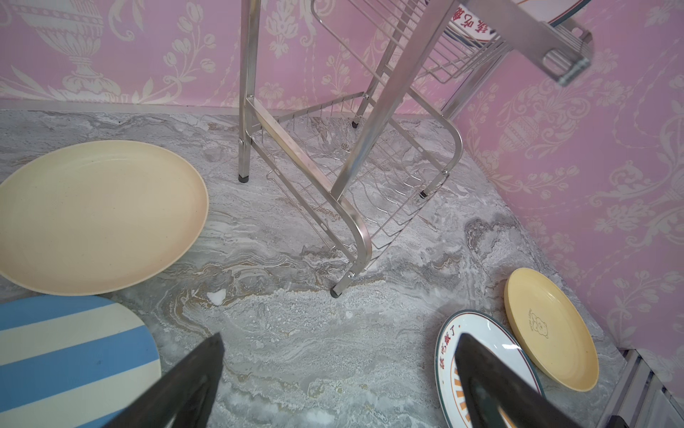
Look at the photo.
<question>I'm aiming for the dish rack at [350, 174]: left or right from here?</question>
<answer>I'm going with right.</answer>
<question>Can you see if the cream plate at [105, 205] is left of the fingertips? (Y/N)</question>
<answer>Y</answer>
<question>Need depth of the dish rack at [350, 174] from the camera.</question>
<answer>Maybe 0.223 m.</answer>
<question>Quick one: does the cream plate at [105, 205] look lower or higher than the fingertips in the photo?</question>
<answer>The cream plate at [105, 205] is higher in the photo.</answer>
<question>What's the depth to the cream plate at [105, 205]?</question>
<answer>It's 0.301 m away.</answer>
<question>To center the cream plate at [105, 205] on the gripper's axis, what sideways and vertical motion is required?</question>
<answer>It's 0.290 m to the left and 0.043 m down.</answer>
